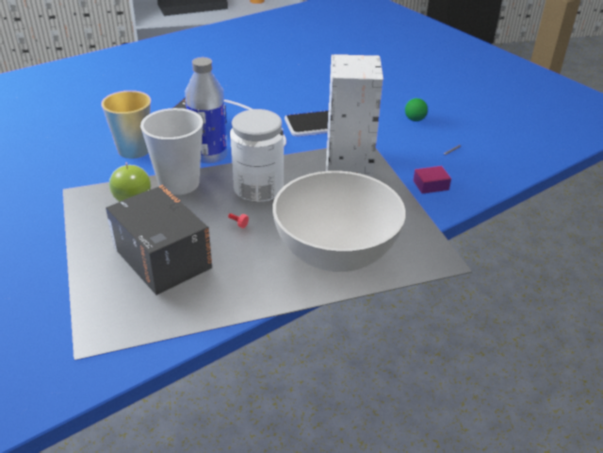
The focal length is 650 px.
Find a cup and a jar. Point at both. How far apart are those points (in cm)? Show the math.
Cup: pixel (174, 152), depth ≈ 94.5 cm
Jar: pixel (257, 155), depth ≈ 93.4 cm
Offset in the image plane ≈ 12.1 cm
Depth offset = 94.5 - 93.4 = 1.1 cm
Straight-line distance = √(offset in the image plane² + depth offset²) = √(12.1² + 1.1²) = 12.1 cm
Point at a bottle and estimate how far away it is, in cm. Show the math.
Position in the image: (208, 109)
Opposite edges: (202, 57), (209, 163)
Size in the image = √((209 - 202)² + (163 - 57)²) = 106 px
Actual size ≈ 17.1 cm
Distance from the camera = focal length × actual size / size in the image = 650 × 17.1 / 106 = 104.9 cm
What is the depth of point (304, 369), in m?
1.875
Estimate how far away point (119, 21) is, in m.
3.205
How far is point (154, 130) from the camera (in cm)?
99.4
